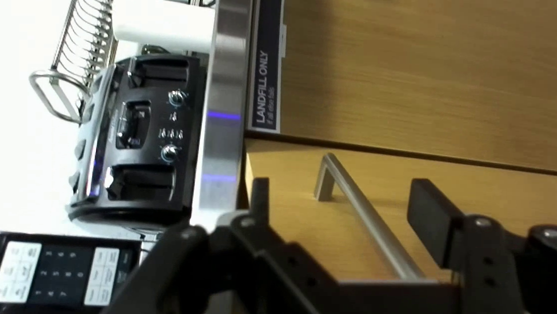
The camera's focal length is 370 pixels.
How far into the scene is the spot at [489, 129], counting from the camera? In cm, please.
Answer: Roughly 44.4 centimeters from the viewpoint.
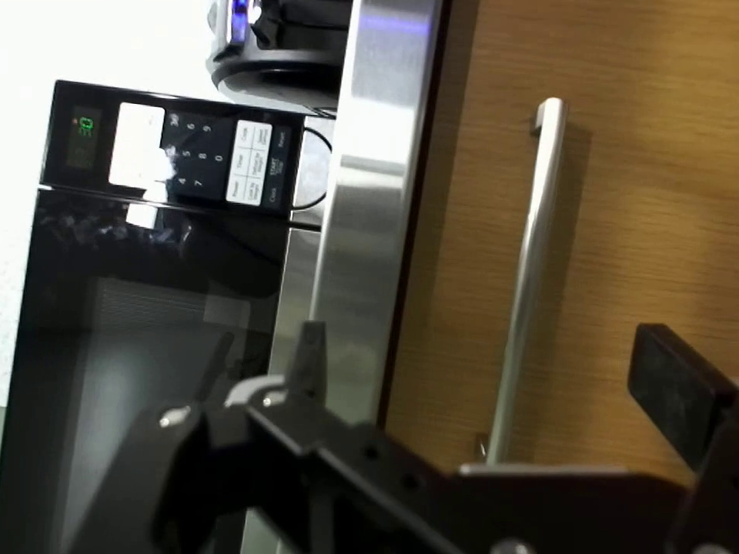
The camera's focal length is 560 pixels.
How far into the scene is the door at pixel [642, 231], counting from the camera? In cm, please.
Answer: Roughly 26.2 centimeters from the viewpoint.
